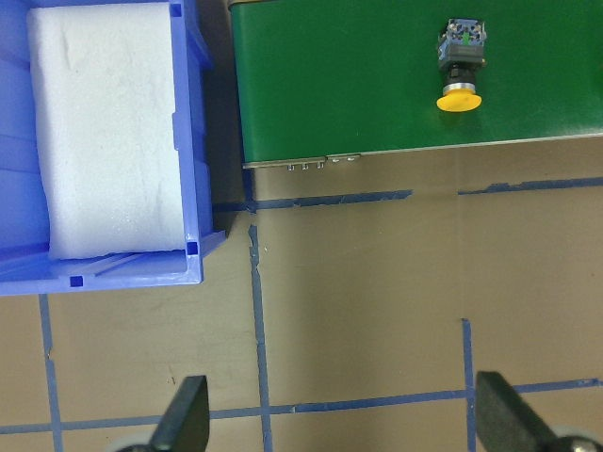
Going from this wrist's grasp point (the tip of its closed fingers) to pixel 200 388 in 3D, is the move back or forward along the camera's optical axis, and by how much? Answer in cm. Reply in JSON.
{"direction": "back", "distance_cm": 2.4}

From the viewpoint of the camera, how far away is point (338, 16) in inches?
16.32

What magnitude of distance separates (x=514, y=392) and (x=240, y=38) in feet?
1.26

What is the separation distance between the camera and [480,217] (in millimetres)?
500

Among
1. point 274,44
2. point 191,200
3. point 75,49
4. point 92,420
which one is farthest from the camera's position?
point 92,420

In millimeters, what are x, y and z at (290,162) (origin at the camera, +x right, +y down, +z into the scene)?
(-14, -61, 419)

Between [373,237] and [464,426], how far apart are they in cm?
24.9

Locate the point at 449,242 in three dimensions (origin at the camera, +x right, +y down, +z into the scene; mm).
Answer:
(166, 20, 500)

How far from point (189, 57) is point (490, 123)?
0.29m

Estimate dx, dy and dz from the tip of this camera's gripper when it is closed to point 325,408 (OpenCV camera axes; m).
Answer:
(0.011, 0.154, 0.346)

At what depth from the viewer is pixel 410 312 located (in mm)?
503

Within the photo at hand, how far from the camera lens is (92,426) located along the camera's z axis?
498 millimetres

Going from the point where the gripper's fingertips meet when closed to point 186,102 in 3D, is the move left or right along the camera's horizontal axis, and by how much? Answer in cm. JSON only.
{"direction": "left", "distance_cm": 10.9}

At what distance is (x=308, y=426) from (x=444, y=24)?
45.6 cm

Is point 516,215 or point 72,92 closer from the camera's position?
point 72,92

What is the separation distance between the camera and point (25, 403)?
0.49m

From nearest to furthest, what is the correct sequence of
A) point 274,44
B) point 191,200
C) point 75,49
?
1. point 191,200
2. point 274,44
3. point 75,49

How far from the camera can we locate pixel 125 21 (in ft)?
1.46

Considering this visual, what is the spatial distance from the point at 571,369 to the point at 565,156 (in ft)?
0.82

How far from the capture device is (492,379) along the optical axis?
136 millimetres

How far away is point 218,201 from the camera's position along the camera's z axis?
48.8 cm

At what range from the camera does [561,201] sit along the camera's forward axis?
1.649ft

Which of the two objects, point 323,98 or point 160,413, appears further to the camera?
point 160,413

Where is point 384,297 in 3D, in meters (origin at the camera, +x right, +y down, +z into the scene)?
(0.091, 0.083, 0.501)

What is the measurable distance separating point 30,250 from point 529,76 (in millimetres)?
524

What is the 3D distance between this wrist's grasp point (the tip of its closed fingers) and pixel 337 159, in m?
0.29

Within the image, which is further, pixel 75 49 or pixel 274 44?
pixel 75 49
